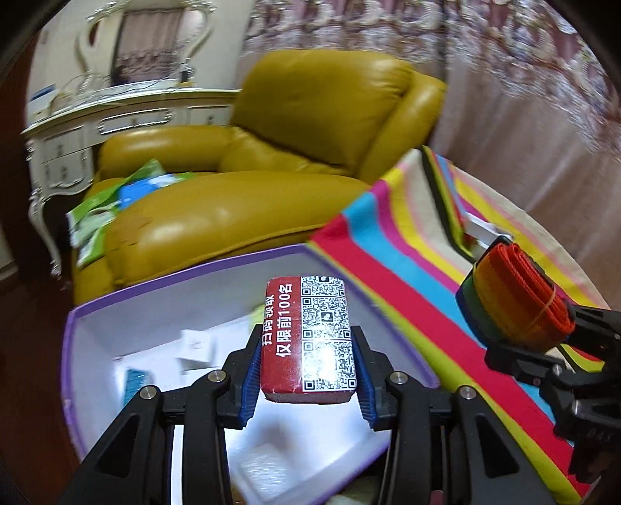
1. In the actual world, the spot at (418, 89) is how far from the spot at (406, 332)?
54.3 cm
2. Distance from the spot at (253, 310) to the spot at (250, 389)?
21.7 cm
3. What distance is the spot at (418, 89) from the camera at?
40.5 cm
4. For my depth test, please say which of the spot at (253, 310) and the spot at (406, 332) is the farther object.
the spot at (253, 310)
5. The spot at (192, 127) and the spot at (403, 83): which one is nearer to the camera?
the spot at (403, 83)
6. How far does the camera sit from the spot at (250, 389)?
8.1 cm
7. How far does the spot at (184, 232) lie from the point of view of this shot?
20.6 cm
8. The spot at (403, 83) to the spot at (184, 232), how far?
55.8 cm
